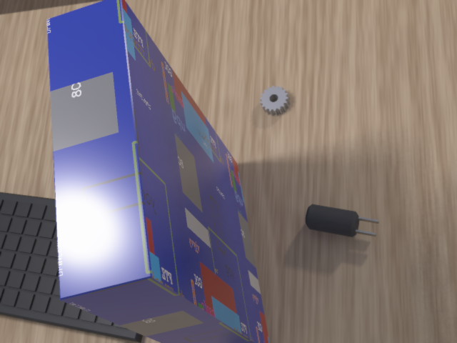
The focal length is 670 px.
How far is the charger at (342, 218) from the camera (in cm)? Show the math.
Actual size ≈ 2.4 cm
Endpoints: (339, 234), (344, 209)
Size in pixels = sqrt((344 - 339)^2 + (234 - 209)^2) = 25 px
Depth = focal length * actual size / size in pixels = 670 * 2.4 / 25 = 64.3 cm
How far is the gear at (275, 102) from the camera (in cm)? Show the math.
Actual size ≈ 3.3 cm
Endpoints: (268, 87), (281, 114)
Size in pixels = sqrt((281 - 268)^2 + (114 - 87)^2) = 30 px
Depth = focal length * actual size / size in pixels = 670 * 3.3 / 30 = 73.7 cm
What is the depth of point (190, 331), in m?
0.490
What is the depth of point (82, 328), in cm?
66.4
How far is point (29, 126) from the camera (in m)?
0.799
